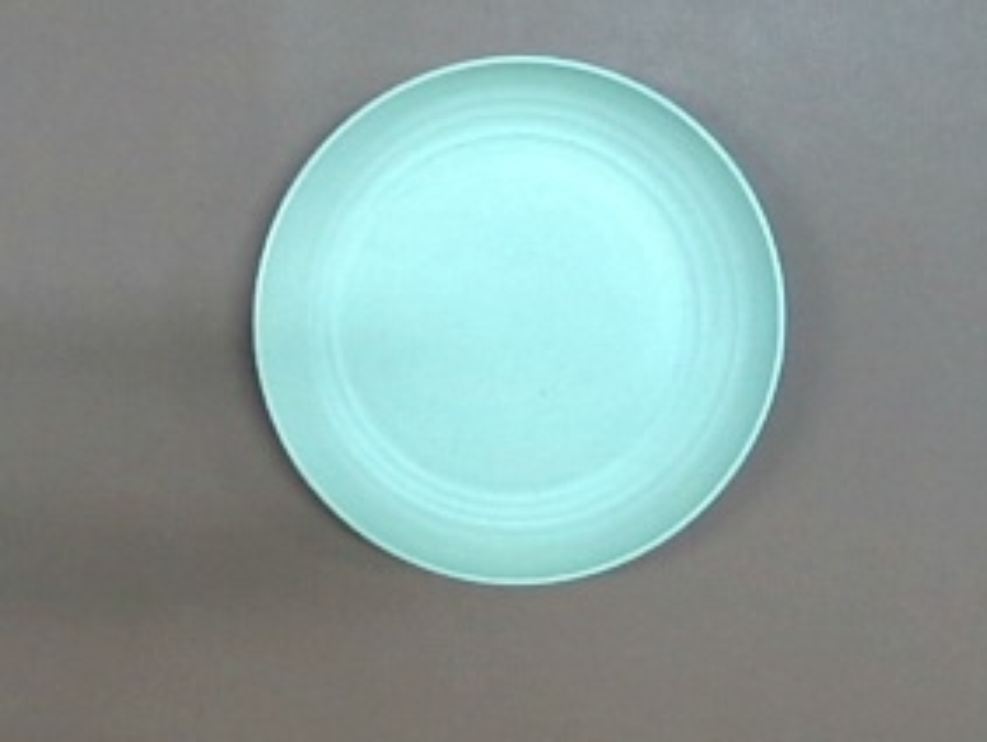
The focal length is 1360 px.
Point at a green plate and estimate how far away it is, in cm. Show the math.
Pixel: (523, 274)
Edge pixels: (257, 320), (782, 320)
Size in pixels = 782 - 257 = 525 px
True size ≈ 22.3 cm
Distance from the camera = focal length · true size / size in pixels = 1360 · 22.3 / 525 = 57.8 cm
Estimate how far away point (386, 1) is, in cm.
56.8
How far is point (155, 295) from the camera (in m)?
0.593
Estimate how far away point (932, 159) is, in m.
0.575
